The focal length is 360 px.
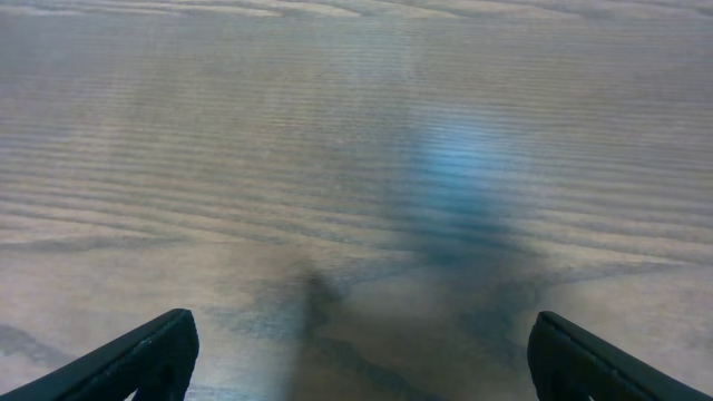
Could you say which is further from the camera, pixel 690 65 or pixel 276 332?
pixel 690 65

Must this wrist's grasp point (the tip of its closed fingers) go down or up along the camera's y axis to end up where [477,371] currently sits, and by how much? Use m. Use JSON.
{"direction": "down", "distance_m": 0.041}

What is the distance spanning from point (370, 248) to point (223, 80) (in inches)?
6.08

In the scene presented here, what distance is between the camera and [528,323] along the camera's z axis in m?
0.166

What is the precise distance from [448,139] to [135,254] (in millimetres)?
184

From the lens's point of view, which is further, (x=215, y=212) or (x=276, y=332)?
(x=215, y=212)

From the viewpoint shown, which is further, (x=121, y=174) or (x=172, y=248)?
(x=121, y=174)

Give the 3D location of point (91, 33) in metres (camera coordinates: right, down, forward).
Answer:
(-0.203, -0.127, 0.271)

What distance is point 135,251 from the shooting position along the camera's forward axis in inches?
7.51

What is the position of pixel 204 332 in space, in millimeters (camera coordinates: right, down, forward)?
(-73, 62, 171)

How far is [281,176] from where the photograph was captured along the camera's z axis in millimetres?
207

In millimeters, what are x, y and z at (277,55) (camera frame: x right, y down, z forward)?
(-56, -102, 252)

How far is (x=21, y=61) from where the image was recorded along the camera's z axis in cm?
26.0

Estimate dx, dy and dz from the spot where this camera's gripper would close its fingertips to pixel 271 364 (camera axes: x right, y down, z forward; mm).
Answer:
(-39, 40, 68)

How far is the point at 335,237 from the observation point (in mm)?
189

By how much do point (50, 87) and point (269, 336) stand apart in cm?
23.6

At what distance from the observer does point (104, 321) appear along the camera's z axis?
6.88 inches

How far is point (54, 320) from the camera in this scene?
0.577 ft

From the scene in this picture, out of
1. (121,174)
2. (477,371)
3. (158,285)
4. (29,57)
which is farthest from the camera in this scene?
(29,57)

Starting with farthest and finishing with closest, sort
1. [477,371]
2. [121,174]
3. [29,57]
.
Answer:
[29,57], [121,174], [477,371]

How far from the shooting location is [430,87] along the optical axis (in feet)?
0.762

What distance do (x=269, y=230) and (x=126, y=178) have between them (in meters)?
0.095

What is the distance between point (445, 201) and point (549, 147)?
72 millimetres

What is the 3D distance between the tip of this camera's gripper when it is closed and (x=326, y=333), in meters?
0.079

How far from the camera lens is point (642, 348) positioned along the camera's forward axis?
16.0 centimetres

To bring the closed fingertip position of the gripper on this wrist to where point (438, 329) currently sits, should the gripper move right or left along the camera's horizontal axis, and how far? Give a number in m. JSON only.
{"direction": "right", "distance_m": 0.038}

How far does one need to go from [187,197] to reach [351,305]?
111 millimetres
